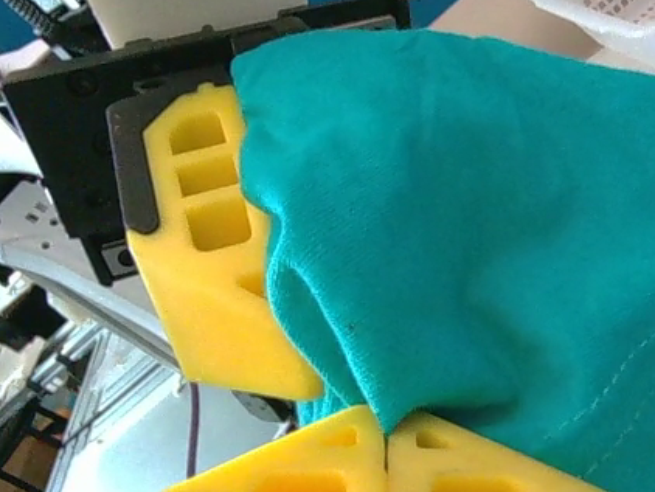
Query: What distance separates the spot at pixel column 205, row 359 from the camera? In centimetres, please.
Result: 10.6cm
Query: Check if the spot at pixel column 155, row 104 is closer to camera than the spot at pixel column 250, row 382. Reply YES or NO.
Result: NO
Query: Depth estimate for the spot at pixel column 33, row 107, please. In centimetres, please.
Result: 13.7cm
